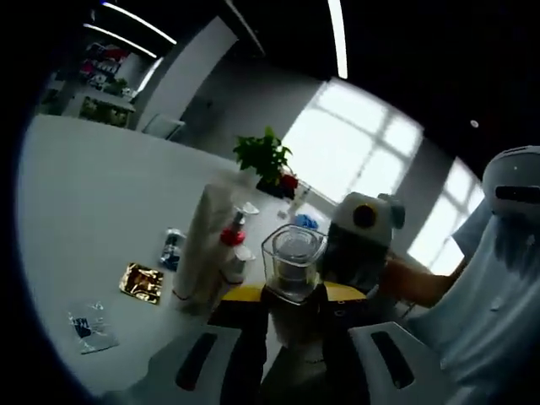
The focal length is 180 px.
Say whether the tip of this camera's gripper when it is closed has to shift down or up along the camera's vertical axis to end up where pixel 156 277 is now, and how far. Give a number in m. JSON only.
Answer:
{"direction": "down", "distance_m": 0.055}

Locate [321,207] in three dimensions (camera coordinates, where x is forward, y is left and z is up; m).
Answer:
(2.260, -0.436, 0.006)

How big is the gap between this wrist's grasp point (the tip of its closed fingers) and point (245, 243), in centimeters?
36.4

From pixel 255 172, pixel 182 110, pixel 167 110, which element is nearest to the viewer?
pixel 255 172

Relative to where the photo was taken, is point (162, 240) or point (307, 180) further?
point (307, 180)

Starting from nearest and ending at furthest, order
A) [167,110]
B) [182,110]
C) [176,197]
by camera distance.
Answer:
[176,197], [167,110], [182,110]

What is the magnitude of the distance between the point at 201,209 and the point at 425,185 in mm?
2751

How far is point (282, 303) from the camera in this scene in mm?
98

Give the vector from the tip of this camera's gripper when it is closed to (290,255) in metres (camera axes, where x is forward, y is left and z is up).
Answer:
(-0.044, -0.004, 0.029)

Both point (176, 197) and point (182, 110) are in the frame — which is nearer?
point (176, 197)

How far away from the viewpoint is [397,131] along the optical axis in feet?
6.74

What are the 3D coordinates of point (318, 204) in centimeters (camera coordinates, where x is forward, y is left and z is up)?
(226.9, -39.3, 3.9)

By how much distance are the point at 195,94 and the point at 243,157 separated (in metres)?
2.75

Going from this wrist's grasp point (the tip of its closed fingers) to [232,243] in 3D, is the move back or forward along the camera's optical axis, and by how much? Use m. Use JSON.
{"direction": "forward", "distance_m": 0.079}

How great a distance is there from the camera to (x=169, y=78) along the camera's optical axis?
4.917 feet

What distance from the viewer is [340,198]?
2.31 metres

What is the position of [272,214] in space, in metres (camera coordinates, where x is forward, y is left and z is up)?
(0.843, 0.074, -0.033)

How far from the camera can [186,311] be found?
18.9 centimetres

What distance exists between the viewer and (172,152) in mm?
788

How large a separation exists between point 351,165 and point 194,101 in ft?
9.48

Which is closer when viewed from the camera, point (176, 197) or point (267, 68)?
point (176, 197)

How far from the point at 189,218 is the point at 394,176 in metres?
2.47

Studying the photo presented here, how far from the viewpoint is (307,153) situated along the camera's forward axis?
234.2 centimetres

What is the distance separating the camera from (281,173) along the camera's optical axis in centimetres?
110.5

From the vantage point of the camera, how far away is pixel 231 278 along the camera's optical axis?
19.0 centimetres

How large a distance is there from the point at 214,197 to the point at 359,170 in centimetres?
236.7

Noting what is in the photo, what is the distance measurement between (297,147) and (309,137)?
212 mm
